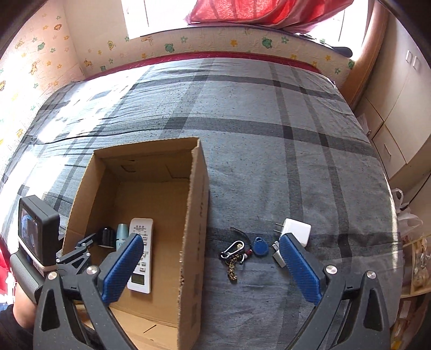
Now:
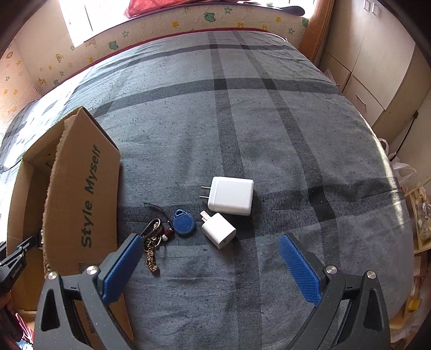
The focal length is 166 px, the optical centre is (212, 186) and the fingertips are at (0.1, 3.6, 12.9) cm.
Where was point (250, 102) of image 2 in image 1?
[310, 157]
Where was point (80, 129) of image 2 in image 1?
[200, 161]
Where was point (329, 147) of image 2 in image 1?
[357, 205]
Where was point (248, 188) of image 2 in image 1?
[308, 230]
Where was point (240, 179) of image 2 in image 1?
[304, 224]
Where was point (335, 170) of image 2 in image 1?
[357, 223]
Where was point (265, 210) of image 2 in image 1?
[312, 245]
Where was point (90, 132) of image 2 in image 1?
[203, 163]
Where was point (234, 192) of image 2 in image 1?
[299, 232]
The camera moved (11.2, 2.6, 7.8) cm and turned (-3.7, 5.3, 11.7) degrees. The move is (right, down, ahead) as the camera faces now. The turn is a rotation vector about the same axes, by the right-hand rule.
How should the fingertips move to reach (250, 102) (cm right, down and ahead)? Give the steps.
Match in image 1: (310, 157)
Lens distortion: too large to triangulate
Depth ≈ 29.0 cm
Right of the camera ≈ 7.5 cm
Down from the camera ≈ -16.5 cm
From the fingertips = (right, down, depth) - fingertips = (7.5, -16.5, 29.0) - (0.1, 3.6, 12.9) = (7.4, -20.1, 16.1) cm
Between the fingers? no
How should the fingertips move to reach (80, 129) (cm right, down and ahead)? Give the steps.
Match in image 1: (200, 161)
Lens distortion: too large to triangulate
Depth ≈ 14.3 cm
Right of the camera ≈ -15.8 cm
Down from the camera ≈ -6.8 cm
From the fingertips = (right, down, depth) - fingertips = (-15.8, -6.8, 14.3) - (0.1, 3.6, 12.9) = (-15.9, -10.4, 1.4) cm
Between the fingers? no
